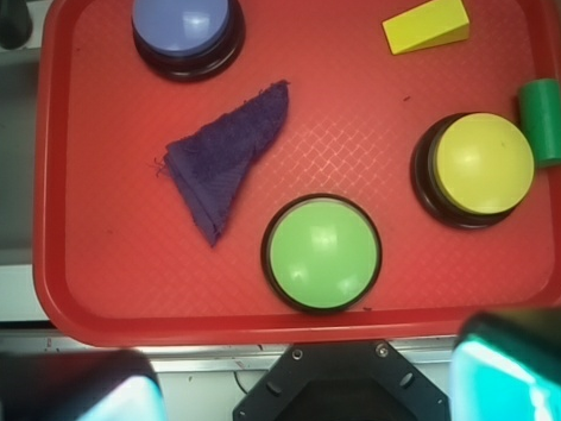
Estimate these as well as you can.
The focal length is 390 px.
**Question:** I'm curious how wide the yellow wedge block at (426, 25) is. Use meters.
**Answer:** Somewhere near 0.037 meters.

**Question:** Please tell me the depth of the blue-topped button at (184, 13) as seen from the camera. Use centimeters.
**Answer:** 29.8 centimeters, roughly.

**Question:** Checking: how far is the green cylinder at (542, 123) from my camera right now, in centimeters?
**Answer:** I'd estimate 30.6 centimeters.

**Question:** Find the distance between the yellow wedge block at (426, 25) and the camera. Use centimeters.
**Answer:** 31.8 centimeters.

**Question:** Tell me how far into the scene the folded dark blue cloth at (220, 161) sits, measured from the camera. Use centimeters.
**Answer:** That's 31.3 centimeters.

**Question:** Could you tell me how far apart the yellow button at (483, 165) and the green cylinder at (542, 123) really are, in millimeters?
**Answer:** Roughly 75 millimeters.

